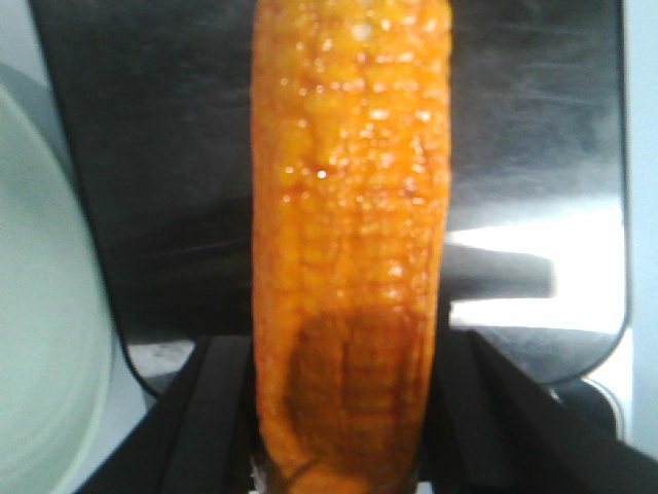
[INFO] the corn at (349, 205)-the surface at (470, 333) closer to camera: the corn at (349, 205)
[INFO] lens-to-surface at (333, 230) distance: 89 millimeters
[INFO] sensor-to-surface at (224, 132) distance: 127 millimeters
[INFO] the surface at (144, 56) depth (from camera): 124 millimeters
